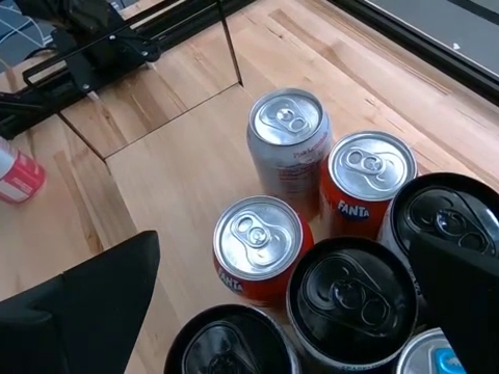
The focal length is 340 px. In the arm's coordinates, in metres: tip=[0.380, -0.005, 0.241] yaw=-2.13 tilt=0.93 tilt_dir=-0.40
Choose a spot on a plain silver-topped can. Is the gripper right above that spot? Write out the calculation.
Plain silver-topped can: pixel (285, 135)
Where the gripper would land: (307, 287)
Offset right in the picture ~ -0.011 m
Offset up in the picture ~ 0.116 m
Picture right, in the arm's axes = (cos(yaw), sin(yaw)) = (cos(-2.13), sin(-2.13)) = (-0.531, -0.848)
Picture up, in the arm's axes = (-sin(yaw), cos(yaw)) = (0.848, -0.531)
Move = offset right * picture right + offset up * picture up = -0.011 * (-0.531, -0.848) + 0.116 * (0.848, -0.531) = (0.104, -0.052) m
Goal = tip + move = (0.380, -0.005) + (0.104, -0.052) = (0.484, -0.057) m
Length of the move = sqrt(0.104**2 + (-0.052)**2) = 0.116 m
Lined up (within 0.02 m)? 0.116 >= 0.02, so no
